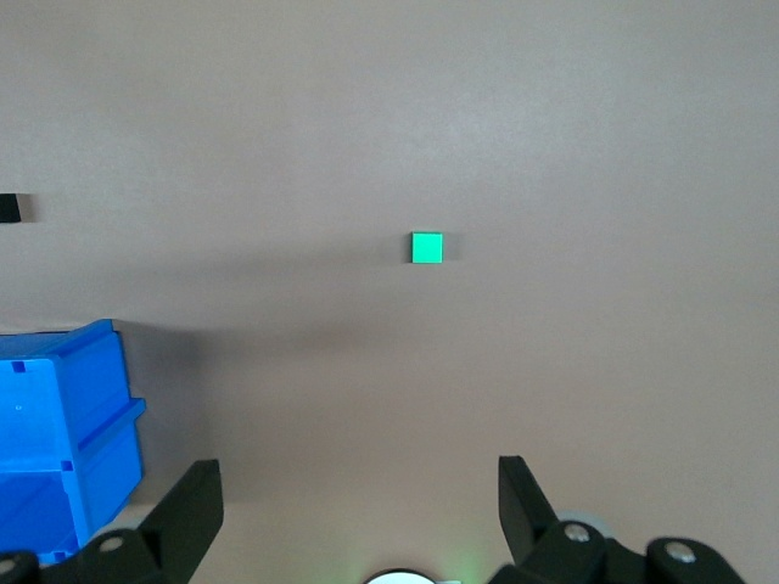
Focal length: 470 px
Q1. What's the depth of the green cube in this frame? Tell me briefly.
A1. About 55.9 cm.

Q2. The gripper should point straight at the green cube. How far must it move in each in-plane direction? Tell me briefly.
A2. Jog 5.5 cm right and 7.2 cm up.

